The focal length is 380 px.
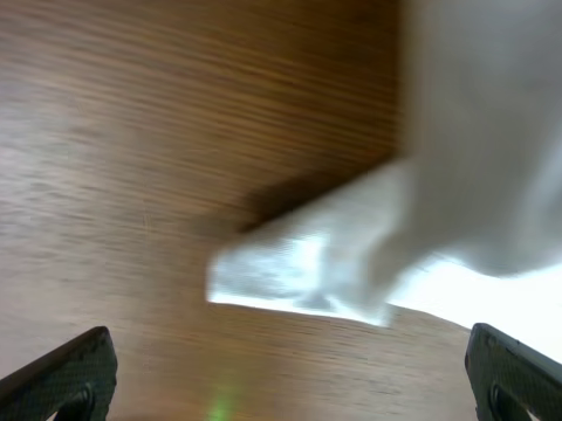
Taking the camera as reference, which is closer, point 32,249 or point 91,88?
point 91,88

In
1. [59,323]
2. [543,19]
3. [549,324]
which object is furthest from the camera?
[59,323]

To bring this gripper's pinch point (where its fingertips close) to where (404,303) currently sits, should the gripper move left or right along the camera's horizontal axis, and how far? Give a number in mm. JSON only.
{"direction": "right", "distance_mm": 42}

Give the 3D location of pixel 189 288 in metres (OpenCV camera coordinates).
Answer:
(-0.034, 0.029, 0.140)

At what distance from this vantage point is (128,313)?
15.2 centimetres

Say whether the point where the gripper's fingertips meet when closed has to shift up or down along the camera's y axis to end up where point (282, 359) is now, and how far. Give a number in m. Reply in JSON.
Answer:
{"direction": "down", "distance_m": 0.029}

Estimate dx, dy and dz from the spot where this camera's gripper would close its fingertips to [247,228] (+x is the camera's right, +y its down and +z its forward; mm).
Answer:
(-13, -28, 27)

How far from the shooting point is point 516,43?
8.4cm

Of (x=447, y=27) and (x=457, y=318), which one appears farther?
(x=457, y=318)

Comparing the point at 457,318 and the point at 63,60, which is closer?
the point at 63,60

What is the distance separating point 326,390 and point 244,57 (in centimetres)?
14.6

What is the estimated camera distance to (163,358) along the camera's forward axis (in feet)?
0.55

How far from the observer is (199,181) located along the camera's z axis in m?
0.11

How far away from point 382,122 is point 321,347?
97 mm

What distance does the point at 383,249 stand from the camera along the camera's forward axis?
0.399ft

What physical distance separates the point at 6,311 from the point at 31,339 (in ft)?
0.06

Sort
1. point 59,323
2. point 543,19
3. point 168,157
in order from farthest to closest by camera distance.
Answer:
point 59,323 > point 168,157 > point 543,19

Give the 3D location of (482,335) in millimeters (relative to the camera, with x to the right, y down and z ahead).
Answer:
(47, 29, 86)

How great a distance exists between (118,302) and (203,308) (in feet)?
0.11

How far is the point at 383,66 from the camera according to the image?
0.09 m

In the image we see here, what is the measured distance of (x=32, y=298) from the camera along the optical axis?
152 mm

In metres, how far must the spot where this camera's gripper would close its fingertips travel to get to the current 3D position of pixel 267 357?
0.07

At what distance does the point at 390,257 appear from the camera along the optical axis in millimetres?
124

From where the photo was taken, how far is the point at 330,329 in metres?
0.15

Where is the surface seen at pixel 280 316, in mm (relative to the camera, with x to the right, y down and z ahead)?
(0, 40, 145)

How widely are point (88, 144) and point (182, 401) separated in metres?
0.14

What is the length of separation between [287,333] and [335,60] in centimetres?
10.5
